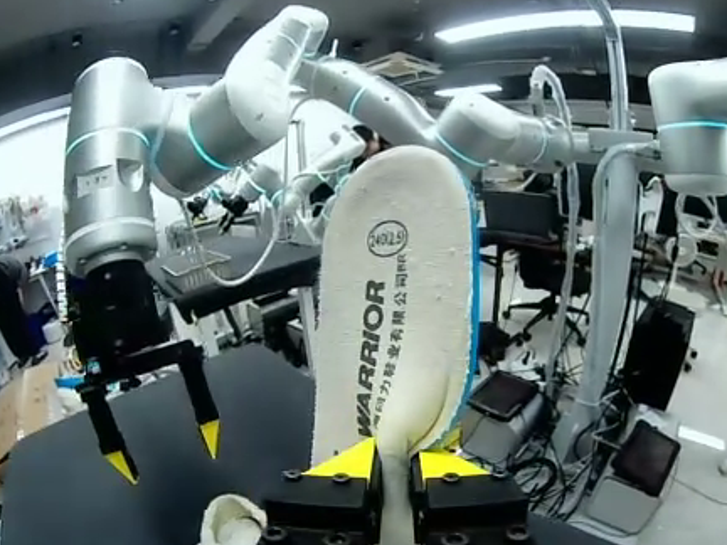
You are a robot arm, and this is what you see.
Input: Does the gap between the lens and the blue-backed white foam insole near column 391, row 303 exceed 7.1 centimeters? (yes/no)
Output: Yes
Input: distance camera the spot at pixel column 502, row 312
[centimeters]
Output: 256.5 centimeters
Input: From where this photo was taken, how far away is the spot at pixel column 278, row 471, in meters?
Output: 0.415 meters
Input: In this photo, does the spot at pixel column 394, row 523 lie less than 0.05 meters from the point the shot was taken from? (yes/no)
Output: No
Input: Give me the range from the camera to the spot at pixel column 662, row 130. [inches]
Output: 12.7 inches
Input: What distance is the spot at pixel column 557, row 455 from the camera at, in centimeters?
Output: 102.1 centimeters
